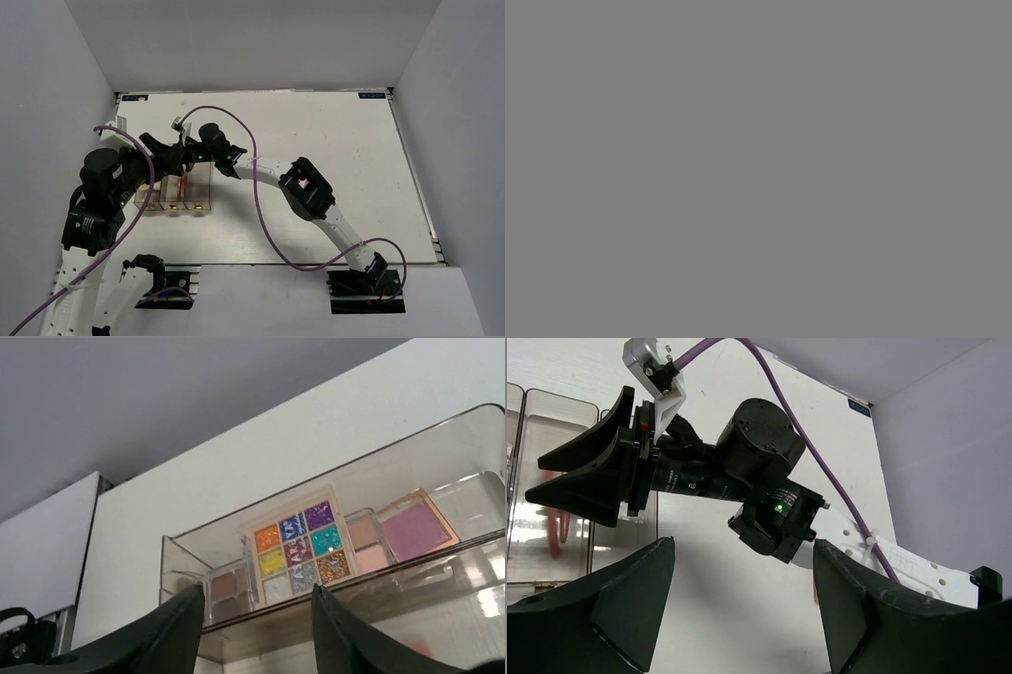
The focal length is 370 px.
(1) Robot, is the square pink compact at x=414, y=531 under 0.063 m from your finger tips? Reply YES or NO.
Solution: NO.
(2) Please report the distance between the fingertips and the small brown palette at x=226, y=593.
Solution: 0.117 m.
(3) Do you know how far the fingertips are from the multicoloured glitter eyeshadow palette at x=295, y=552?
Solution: 0.089 m.
